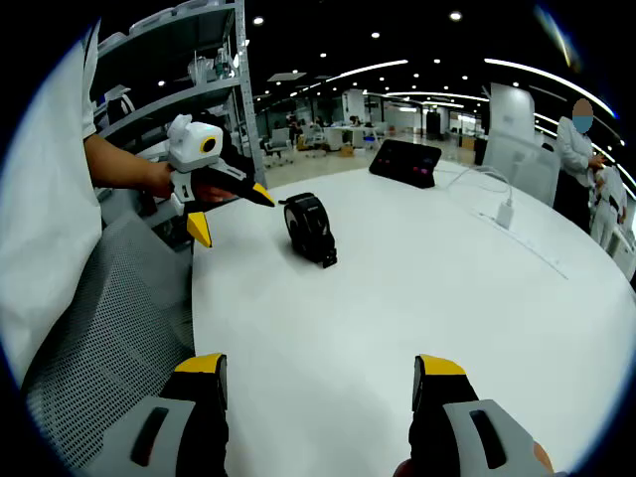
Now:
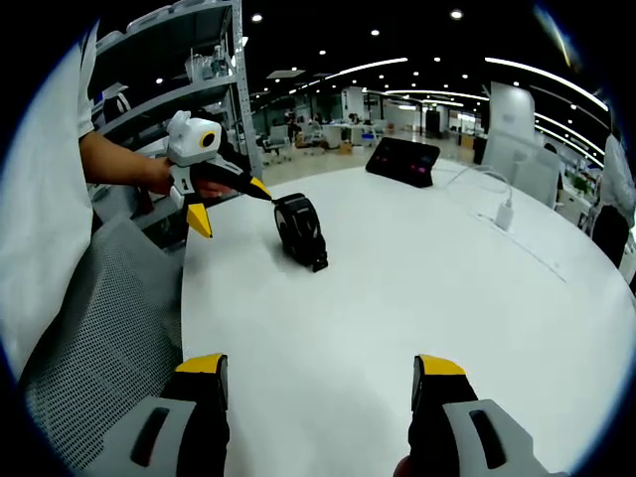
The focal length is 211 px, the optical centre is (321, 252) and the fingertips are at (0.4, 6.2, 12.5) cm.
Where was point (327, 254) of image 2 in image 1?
[336, 251]
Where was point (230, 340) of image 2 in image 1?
[233, 340]
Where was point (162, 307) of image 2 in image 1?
[172, 305]
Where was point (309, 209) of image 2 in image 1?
[319, 207]
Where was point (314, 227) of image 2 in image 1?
[324, 224]
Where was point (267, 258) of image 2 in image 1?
[276, 257]
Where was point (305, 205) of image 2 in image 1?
[315, 203]
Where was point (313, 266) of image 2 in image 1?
[323, 263]
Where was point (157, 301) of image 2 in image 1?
[167, 299]
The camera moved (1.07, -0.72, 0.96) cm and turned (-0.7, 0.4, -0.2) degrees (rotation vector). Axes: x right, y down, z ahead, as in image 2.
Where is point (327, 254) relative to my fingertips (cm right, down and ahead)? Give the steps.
Match in image 1: (336, 251)
Lens distortion: small
With the camera's turn undone = (336, 251) rotated by (0.7, -0.4, 0.2) degrees = (335, 248)
Disparity in x = 335 - 327 = 8 px, too small to triangulate
Depth by eye ~ 29.2 cm
Right of the camera = (x - centre x) * depth / focal length = (327 - 321) * 29.2 / 211 = 0.8 cm
Down from the camera = (y - centre y) * depth / focal length = (254 - 252) * 29.2 / 211 = 0.3 cm
Offset = (right, down, depth) - fingertips = (0.8, 0.3, 29.2) - (0.4, 6.2, 12.5) = (0.4, -5.9, 16.7) cm
Would closing now pinch that exact spot? no
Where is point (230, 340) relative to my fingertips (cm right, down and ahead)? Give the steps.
Match in image 1: (233, 340)
Lens distortion: too large to triangulate
Depth by eye ~ 20.3 cm
Right of the camera ~ -10.1 cm
Down from the camera ~ 9.7 cm
Offset = (right, down, depth) - fingertips = (-10.1, 9.7, 20.3) - (0.4, 6.2, 12.5) = (-10.5, 3.5, 7.8) cm
Would closing now pinch that exact spot? no
